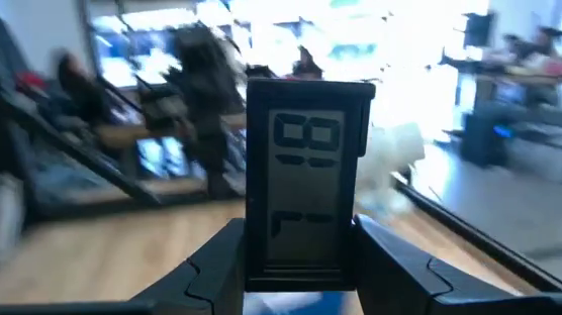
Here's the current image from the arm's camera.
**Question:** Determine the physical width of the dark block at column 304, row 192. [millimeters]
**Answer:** 32 millimeters.

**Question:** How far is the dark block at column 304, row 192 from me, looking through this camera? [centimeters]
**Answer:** 9.7 centimeters.

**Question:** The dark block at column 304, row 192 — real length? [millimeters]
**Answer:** 61 millimeters.

